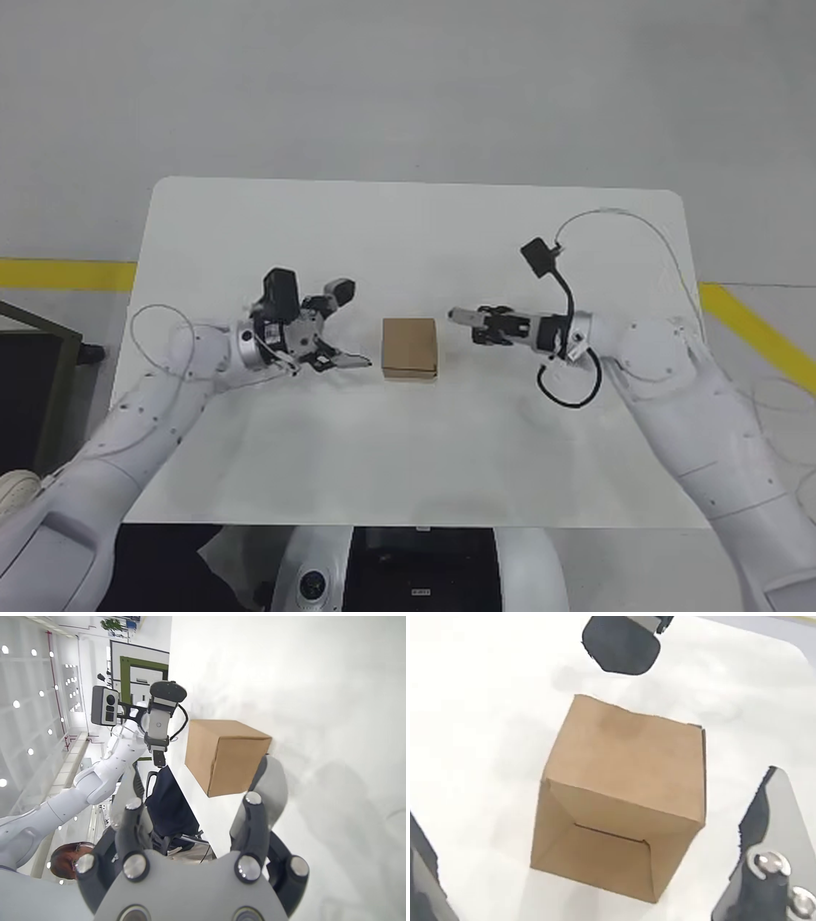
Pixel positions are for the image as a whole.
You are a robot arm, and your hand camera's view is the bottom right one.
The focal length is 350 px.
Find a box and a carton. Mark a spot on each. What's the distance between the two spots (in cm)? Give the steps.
Box: pixel (571, 791), depth ≈ 16.3 cm
Carton: pixel (622, 791), depth ≈ 16.3 cm
Gap across the image ≈ 2.4 cm
Depth gap = 16.3 − 16.3 = 0.0 cm
Straight-line distance = √(gap across the image² + depth gap²) = √(2.4² + 0.0²) = 2.4 cm
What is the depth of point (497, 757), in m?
0.281
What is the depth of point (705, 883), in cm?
22.4
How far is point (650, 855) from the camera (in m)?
0.183
